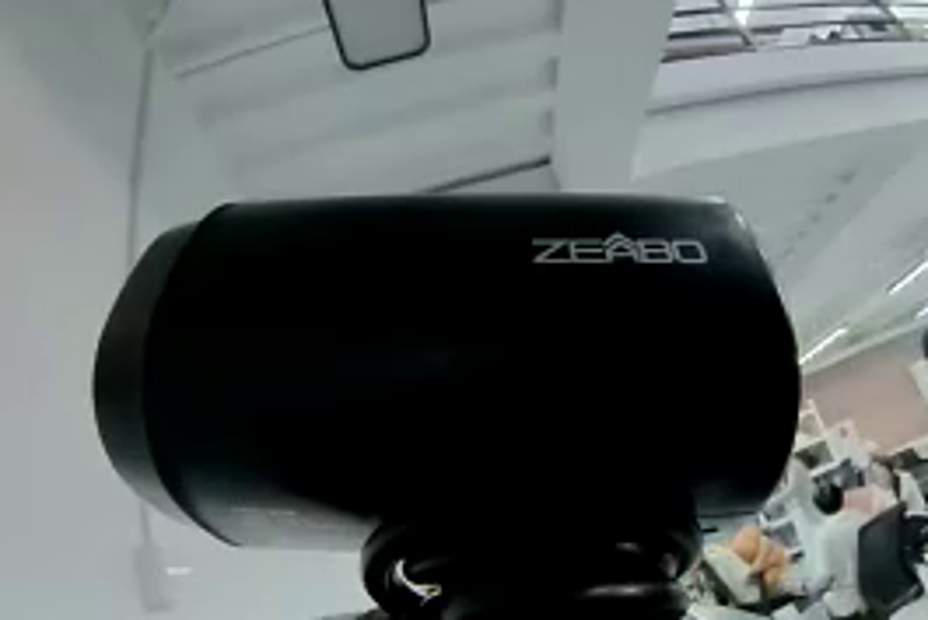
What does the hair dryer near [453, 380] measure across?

roughly 6.7 cm

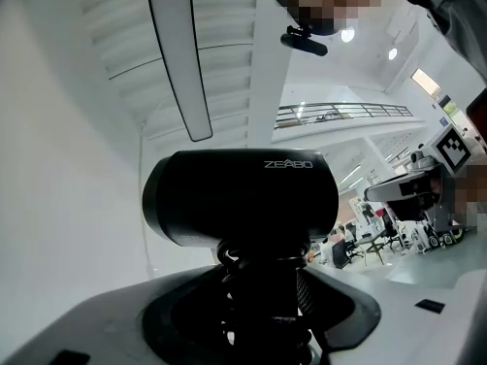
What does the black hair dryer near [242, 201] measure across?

roughly 7.2 cm

